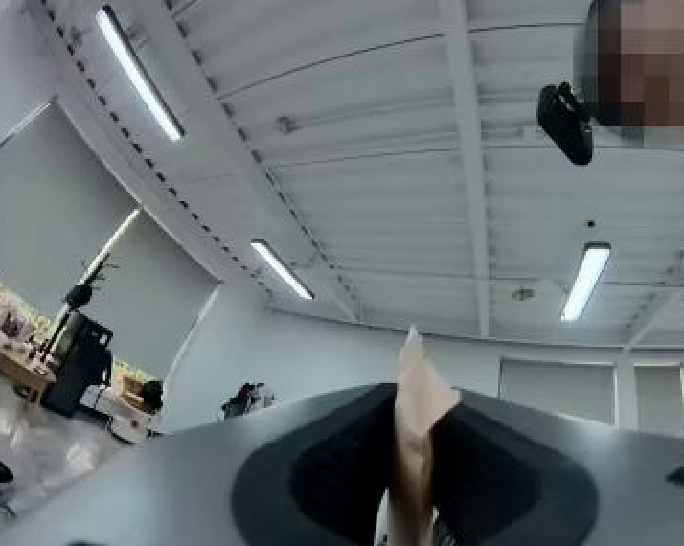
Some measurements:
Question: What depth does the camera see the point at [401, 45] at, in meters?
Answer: Approx. 1.299 meters

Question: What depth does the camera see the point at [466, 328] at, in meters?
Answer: Approx. 3.639 meters

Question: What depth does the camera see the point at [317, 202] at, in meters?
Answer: Approx. 2.731 meters

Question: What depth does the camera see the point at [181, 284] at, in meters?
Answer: Approx. 4.247 meters

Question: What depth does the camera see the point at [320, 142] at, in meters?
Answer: Approx. 2.119 meters

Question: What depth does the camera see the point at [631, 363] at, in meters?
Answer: Approx. 2.546 meters

